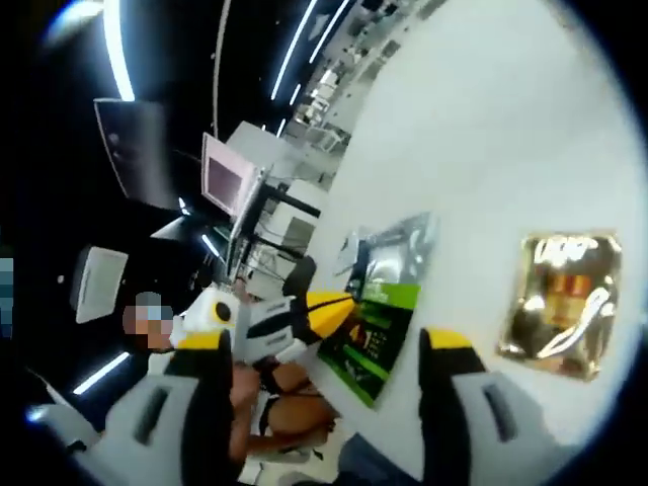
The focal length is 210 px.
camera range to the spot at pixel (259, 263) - 171.5cm
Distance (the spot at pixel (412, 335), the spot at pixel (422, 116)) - 26.6cm
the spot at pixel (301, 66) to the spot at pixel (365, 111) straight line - 435.0cm
